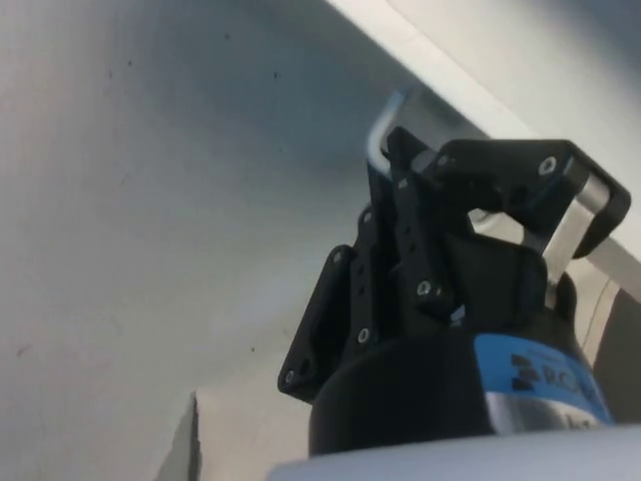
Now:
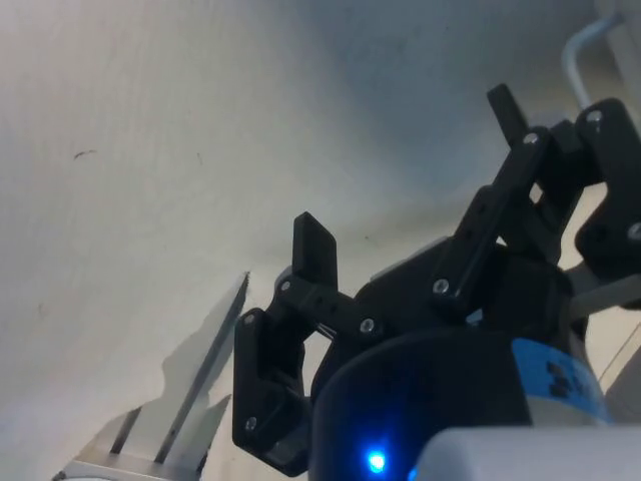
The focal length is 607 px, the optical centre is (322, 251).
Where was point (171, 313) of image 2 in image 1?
[144, 445]
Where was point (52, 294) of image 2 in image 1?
[44, 460]
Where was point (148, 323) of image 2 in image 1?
[128, 459]
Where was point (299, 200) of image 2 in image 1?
[213, 324]
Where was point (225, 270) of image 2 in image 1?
[174, 398]
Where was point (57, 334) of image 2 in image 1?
out of view
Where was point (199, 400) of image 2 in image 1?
out of view
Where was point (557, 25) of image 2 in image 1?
[379, 105]
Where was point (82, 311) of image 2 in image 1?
[72, 466]
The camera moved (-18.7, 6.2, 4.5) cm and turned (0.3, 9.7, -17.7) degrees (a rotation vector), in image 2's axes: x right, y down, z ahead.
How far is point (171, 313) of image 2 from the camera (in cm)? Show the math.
Match in image 1: (144, 445)
Lens distortion: small
With the camera's turn undone = (144, 445) rotated by (-0.3, -9.7, 17.7) degrees = (-30, 379)
Shift in x = -30 − 171 = -201 px
Pixels from centre = -30 − 322 = -352 px
Depth = (focal length × move right − pixels from centre × move ahead) ÷ shift = (607 × (-18.7) − (-352) × 4.5) ÷ (-201) = (-11350.9 − (-1584)) ÷ (-201) = -9766.9 ÷ (-201) = 48.6 cm
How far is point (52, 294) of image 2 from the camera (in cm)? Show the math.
Match in image 1: (44, 460)
Lens distortion: small
With the camera's turn undone = (44, 460) rotated by (-0.3, -9.7, 17.7) degrees = (-151, 365)
Shift in x = -151 − 52 = -203 px
Pixels from centre = -151 − 322 = -473 px
Depth = (focal length × move right − pixels from centre × move ahead) ÷ shift = (607 × (-18.7) − (-473) × 4.5) ÷ (-203) = (-11350.9 − (-2128.5)) ÷ (-203) = -9222.4 ÷ (-203) = 45.4 cm
